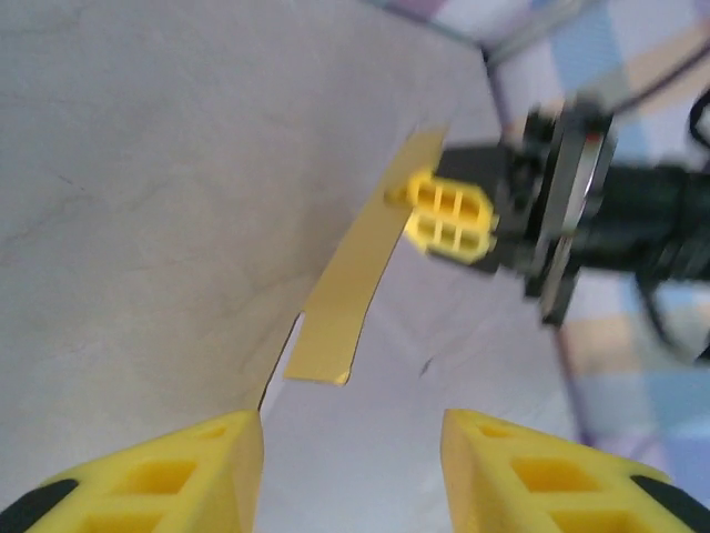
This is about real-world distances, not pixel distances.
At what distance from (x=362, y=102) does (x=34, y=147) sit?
0.328 metres

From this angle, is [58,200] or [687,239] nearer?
[687,239]

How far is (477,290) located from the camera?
553 mm

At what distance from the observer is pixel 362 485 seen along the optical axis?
385mm

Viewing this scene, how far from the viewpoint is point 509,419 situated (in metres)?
0.536

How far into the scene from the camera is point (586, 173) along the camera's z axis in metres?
0.175

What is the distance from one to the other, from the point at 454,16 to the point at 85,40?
1.723 ft

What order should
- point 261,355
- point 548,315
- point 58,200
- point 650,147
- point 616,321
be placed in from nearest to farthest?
point 548,315
point 58,200
point 261,355
point 650,147
point 616,321

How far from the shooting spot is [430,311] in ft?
1.613

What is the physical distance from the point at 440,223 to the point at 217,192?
0.704 ft

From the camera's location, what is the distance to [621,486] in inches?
2.34

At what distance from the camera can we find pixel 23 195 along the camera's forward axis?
27.9cm

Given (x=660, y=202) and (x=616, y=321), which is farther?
(x=616, y=321)

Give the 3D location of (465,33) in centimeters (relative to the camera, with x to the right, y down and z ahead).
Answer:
(18.7, -37.5, 69.4)

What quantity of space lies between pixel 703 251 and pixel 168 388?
31.7 cm

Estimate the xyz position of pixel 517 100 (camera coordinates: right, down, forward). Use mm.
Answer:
(290, -287, 744)

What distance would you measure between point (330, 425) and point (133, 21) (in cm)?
37.5

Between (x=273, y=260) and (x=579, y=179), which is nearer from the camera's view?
(x=579, y=179)

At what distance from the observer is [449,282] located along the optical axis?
52.3cm

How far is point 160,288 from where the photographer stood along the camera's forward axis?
31.9 centimetres

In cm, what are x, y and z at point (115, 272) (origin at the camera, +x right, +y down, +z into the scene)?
(-16.3, 0.3, 30.2)

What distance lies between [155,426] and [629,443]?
0.667 metres

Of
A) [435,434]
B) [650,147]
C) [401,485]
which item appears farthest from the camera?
[650,147]
